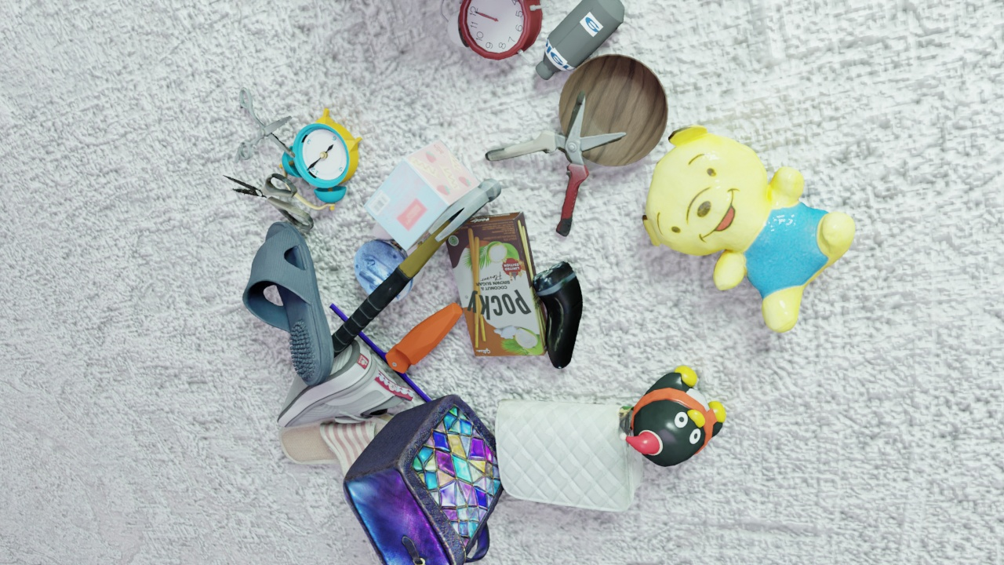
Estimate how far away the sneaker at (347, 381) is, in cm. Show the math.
Edge pixels: (277, 421), (406, 385)
True span across the view ≈ 20.3 cm
Apparent span = sqrt((406 - 277)^2 + (421 - 385)^2) = 134 px
Focal length ≈ 720 px
Depth = focal length * true span / apparent span = 720 * 20.3 / 134 = 109.1 cm
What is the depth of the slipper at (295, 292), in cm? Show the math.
Edge pixels: (272, 224), (312, 385)
True span across the view ≈ 22.5 cm
Apparent span = sqrt((312 - 272)^2 + (385 - 224)^2) = 166 px
Depth = focal length * true span / apparent span = 720 * 22.5 / 166 = 97.6 cm
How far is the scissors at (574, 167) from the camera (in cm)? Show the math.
Edge pixels: (582, 92), (562, 235)
True span across the view ≈ 16.5 cm
Apparent span = sqrt((582 - 562)^2 + (235 - 92)^2) = 144 px
Depth = focal length * true span / apparent span = 720 * 16.5 / 144 = 82.5 cm
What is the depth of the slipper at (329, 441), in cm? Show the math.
Edge pixels: (279, 433), (392, 417)
True span across the view ≈ 18.2 cm
Apparent span = sqrt((392 - 279)^2 + (433 - 417)^2) = 114 px
Depth = focal length * true span / apparent span = 720 * 18.2 / 114 = 114.9 cm
